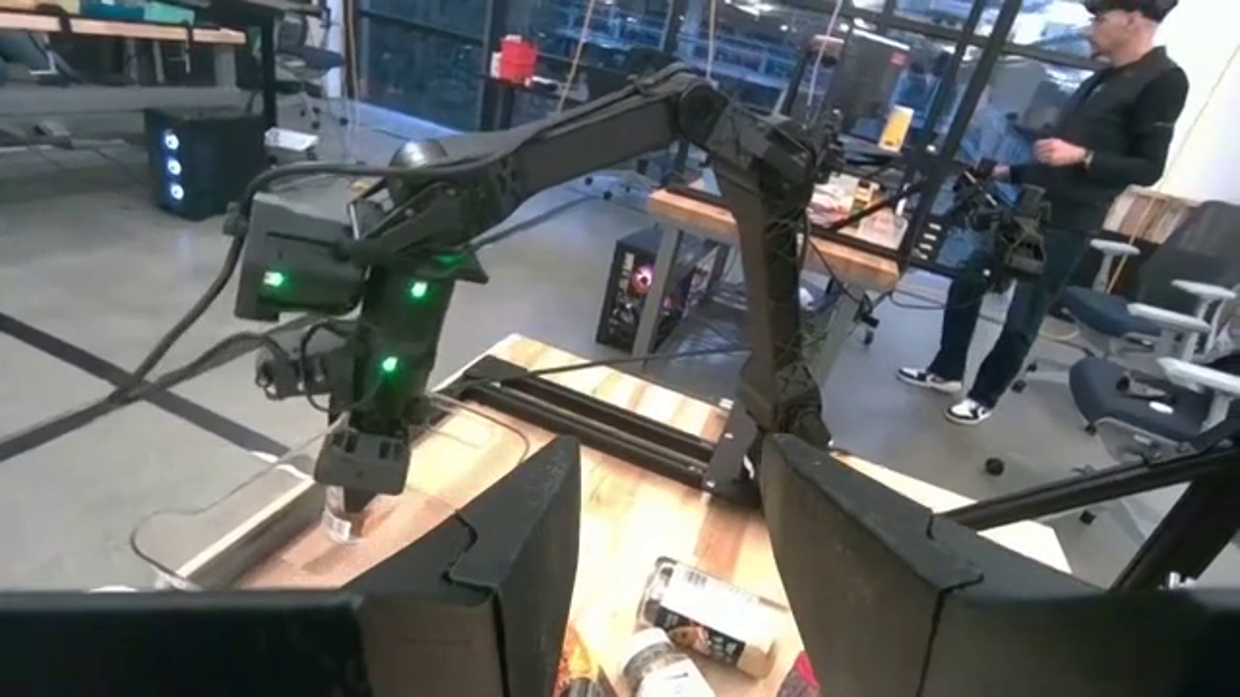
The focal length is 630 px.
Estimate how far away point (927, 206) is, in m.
1.904
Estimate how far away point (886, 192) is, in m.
2.250
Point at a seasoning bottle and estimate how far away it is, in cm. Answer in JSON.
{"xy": [717, 620], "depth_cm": 48.8}
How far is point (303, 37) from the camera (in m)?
4.736
